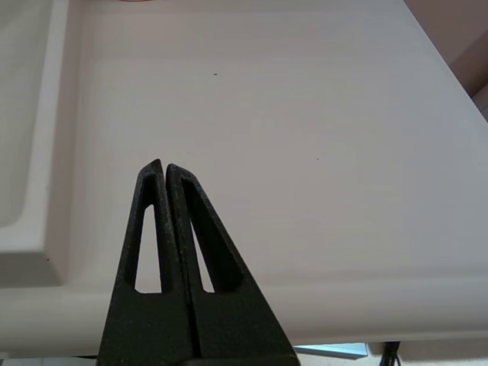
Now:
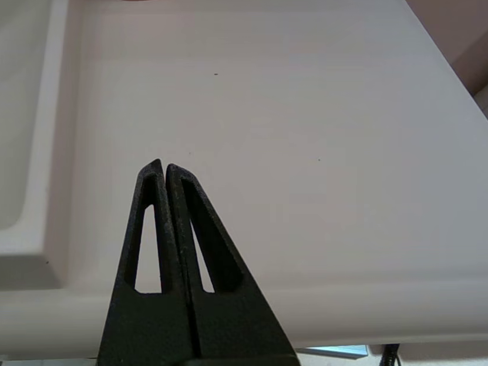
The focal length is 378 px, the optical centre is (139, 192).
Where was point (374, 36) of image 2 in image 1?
[373, 36]
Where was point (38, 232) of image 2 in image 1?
[39, 230]
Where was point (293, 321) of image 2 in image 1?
[293, 320]
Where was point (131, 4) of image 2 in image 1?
[131, 5]
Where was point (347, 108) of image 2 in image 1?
[346, 108]
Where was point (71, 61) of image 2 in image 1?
[72, 61]
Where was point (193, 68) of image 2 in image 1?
[193, 68]
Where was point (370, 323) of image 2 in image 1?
[369, 321]
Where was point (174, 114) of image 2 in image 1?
[174, 114]
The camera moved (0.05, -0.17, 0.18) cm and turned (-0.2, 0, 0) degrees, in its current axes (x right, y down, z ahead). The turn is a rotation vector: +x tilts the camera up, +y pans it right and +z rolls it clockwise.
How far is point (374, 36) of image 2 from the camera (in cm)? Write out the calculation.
Match in image 1: (373, 36)
Lens distortion: too large to triangulate
Depth by eye ≈ 37.8 cm
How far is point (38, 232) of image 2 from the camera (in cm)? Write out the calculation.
Match in image 1: (39, 230)
Lens distortion: small
With the camera's turn undone = (39, 230) rotated by (0.2, 0, 0) degrees = (39, 229)
Parallax in y = 229 - 232 = -3 px, too small to triangulate
Depth by eye ≈ 21.4 cm
